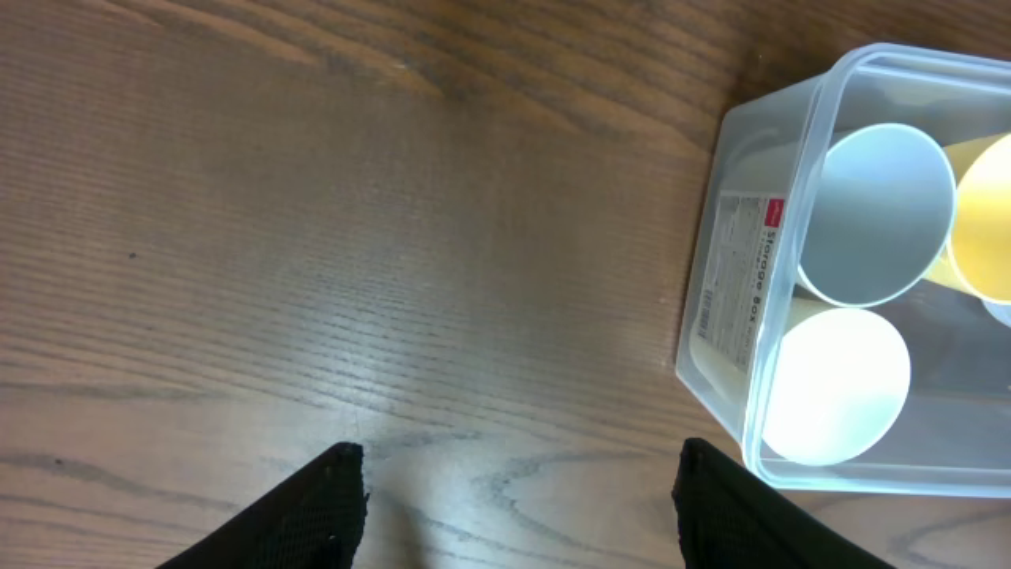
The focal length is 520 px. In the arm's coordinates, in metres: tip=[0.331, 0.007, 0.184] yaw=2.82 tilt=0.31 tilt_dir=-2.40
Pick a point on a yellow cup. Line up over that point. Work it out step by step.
Yellow cup: pixel (970, 269)
Spot straight below the gripper: (453, 281)
Gap right in the picture ~ 0.228 m
Gap up in the picture ~ 0.018 m
Picture right, in the arm's axes = (cos(yaw), sin(yaw)) = (cos(2.82), sin(2.82)) = (-0.949, 0.316)
Picture up, in the arm's axes = (-sin(yaw), cos(yaw)) = (-0.316, -0.949)
Move = gap right * picture right + gap up * picture up = 0.228 * (-0.949, 0.316) + 0.018 * (-0.316, -0.949) = (-0.222, 0.055) m
New position = tip + move = (0.331, 0.007) + (-0.222, 0.055) = (0.109, 0.062) m
Distance to move = sqrt((-0.222)**2 + 0.055**2) = 0.229 m
Already lined up (within 0.02 m)? 0.229 >= 0.02, so no
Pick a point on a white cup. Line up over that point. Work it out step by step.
White cup: pixel (841, 384)
Spot straight below the gripper: (453, 281)
Gap right in the picture ~ 0.169 m
Gap up in the picture ~ -0.033 m
Picture right, in the arm's axes = (cos(yaw), sin(yaw)) = (cos(2.82), sin(2.82)) = (-0.949, 0.316)
Picture up, in the arm's axes = (-sin(yaw), cos(yaw)) = (-0.316, -0.949)
Move = gap right * picture right + gap up * picture up = 0.169 * (-0.949, 0.316) + (-0.033) * (-0.316, -0.949) = (-0.150, 0.085) m
New position = tip + move = (0.331, 0.007) + (-0.150, 0.085) = (0.181, 0.092) m
Distance to move = sqrt((-0.150)**2 + 0.085**2) = 0.172 m
Already lined up (within 0.02 m)? 0.172 >= 0.02, so no
